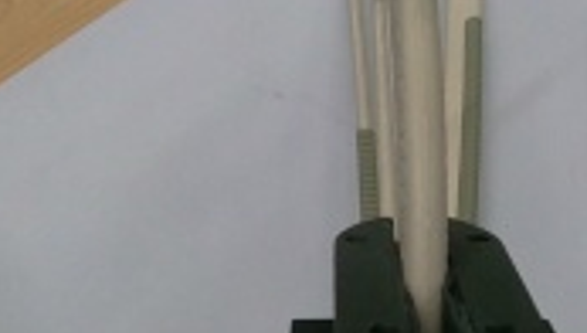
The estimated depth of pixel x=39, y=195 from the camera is 0.282 m.
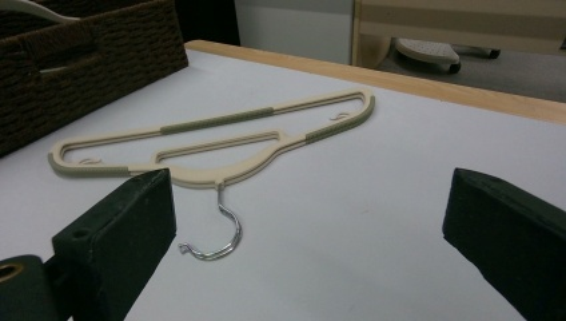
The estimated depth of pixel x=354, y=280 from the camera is 0.210 m.
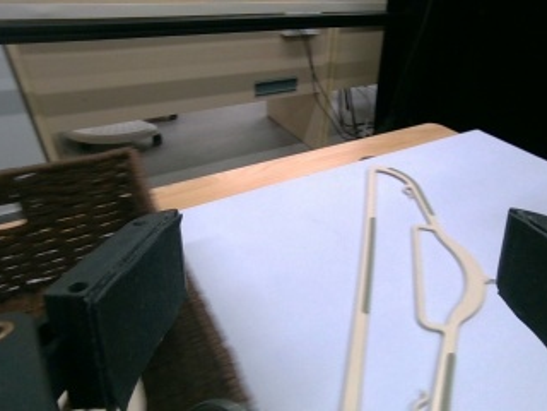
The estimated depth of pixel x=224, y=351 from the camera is 0.168 m.
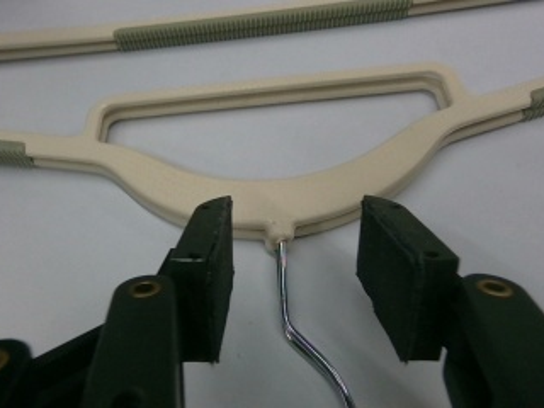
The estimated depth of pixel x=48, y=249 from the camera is 0.136 m.
